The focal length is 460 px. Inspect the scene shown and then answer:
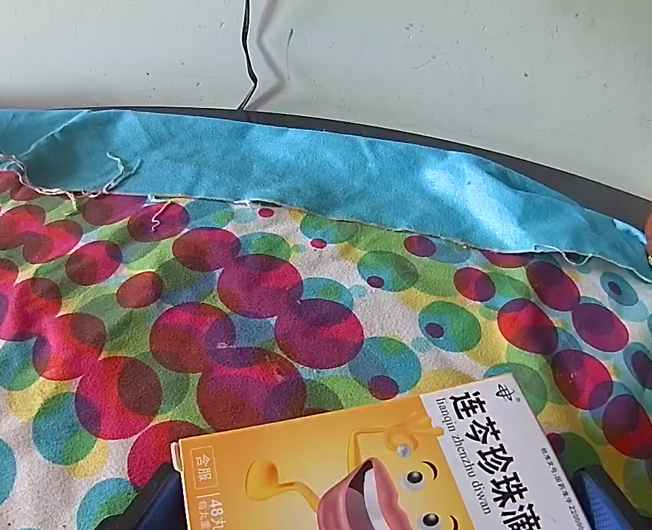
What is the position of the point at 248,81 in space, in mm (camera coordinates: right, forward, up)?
(-52, 276, 119)

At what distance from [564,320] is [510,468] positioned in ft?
0.353

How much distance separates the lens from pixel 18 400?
12.1 cm

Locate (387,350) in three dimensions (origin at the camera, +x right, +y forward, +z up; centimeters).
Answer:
(2.1, 15.3, -2.9)

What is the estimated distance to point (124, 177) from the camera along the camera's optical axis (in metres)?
0.213

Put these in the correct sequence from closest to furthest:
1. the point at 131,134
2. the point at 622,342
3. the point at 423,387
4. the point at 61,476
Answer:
the point at 61,476 → the point at 423,387 → the point at 622,342 → the point at 131,134

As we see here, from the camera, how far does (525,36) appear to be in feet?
0.780

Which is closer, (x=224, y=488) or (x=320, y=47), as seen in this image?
(x=224, y=488)

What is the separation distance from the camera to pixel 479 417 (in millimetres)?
97

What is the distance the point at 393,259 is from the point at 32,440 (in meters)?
0.151

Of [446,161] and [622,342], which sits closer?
[622,342]

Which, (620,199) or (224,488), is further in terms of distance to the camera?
(620,199)

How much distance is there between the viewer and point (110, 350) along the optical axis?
14.1cm

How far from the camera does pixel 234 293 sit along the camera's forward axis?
6.50 inches

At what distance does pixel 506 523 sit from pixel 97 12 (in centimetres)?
33.5

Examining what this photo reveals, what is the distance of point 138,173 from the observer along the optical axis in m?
0.217

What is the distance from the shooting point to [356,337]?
156 millimetres

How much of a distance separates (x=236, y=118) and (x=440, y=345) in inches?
7.74

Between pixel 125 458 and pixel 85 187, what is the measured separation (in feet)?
0.479

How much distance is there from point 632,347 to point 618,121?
0.593ft

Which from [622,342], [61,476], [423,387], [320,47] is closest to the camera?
[61,476]

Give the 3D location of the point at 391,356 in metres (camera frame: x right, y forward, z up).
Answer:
(0.022, 0.151, -0.031)

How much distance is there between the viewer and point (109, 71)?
27.0 centimetres
